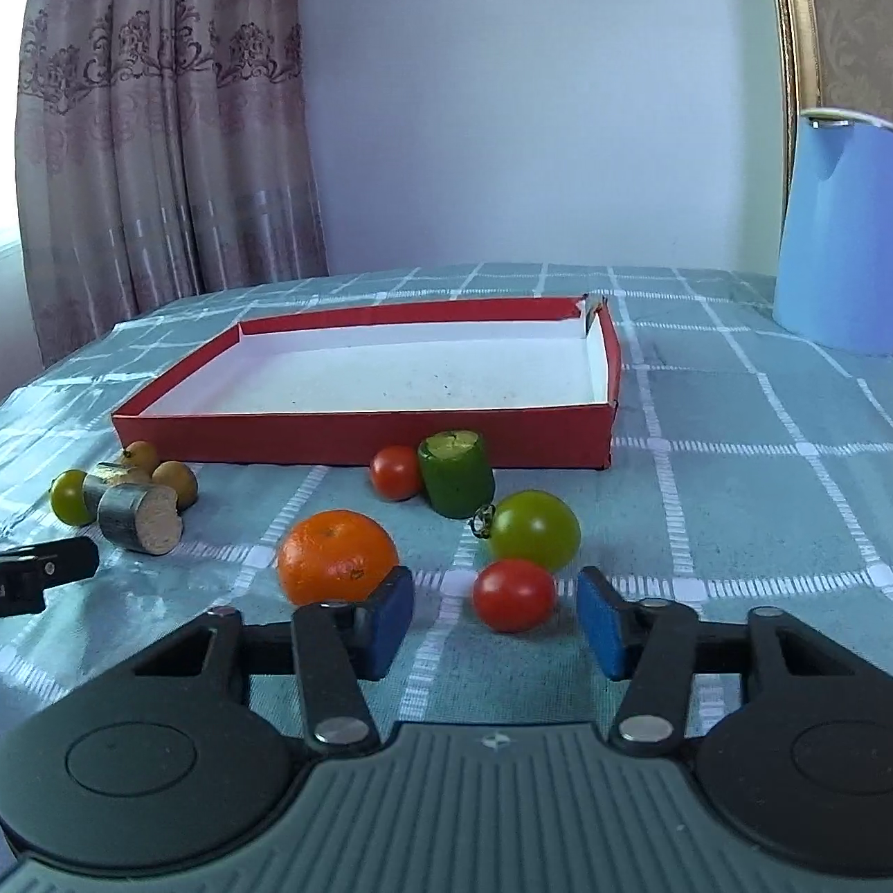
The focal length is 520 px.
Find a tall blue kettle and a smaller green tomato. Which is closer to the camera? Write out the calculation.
Tall blue kettle: at (844, 263), depth ≈ 36.8 cm
Smaller green tomato: at (533, 525), depth ≈ 18.0 cm
Depths: 18.0 < 36.8
Closer: smaller green tomato
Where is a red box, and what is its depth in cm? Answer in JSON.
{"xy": [333, 385], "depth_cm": 35.9}
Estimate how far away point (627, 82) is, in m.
0.878
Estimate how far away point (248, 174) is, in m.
1.112
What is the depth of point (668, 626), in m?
0.084
